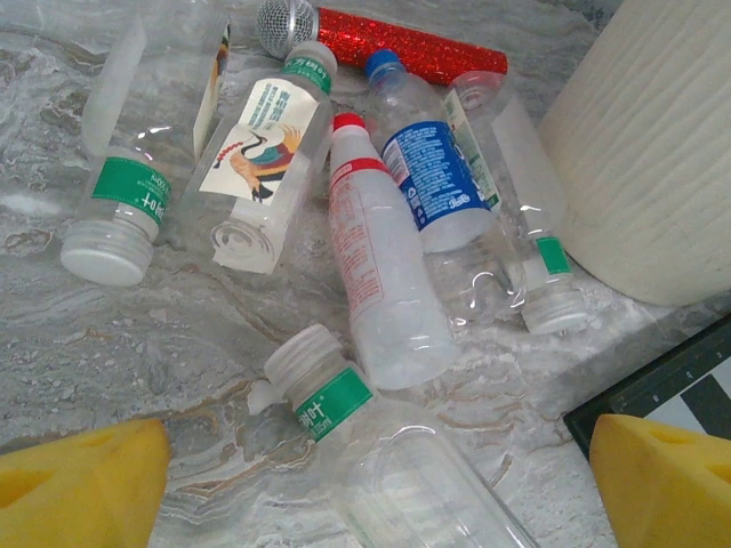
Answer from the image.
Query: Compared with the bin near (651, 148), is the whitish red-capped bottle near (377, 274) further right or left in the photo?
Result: Left.
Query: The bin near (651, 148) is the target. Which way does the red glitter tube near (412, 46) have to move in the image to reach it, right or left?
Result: Right.
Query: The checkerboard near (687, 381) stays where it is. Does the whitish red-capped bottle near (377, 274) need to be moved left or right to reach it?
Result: Right.
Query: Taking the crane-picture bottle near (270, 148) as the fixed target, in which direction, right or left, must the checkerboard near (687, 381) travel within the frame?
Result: Left.
